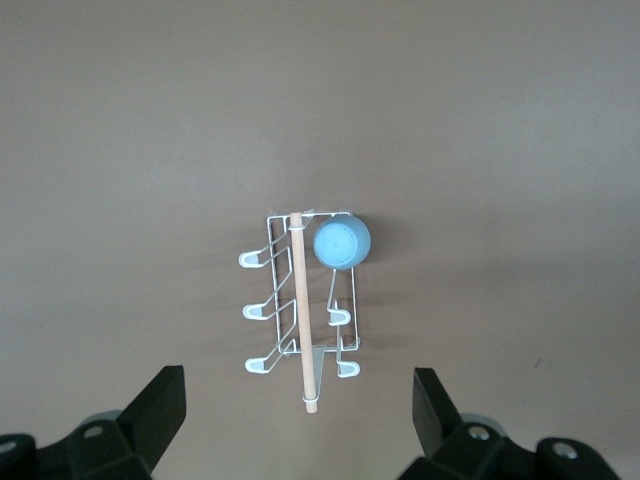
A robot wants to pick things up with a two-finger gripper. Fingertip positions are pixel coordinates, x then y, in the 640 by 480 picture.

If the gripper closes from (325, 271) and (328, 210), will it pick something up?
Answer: Yes

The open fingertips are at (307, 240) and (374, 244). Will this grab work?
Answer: Yes

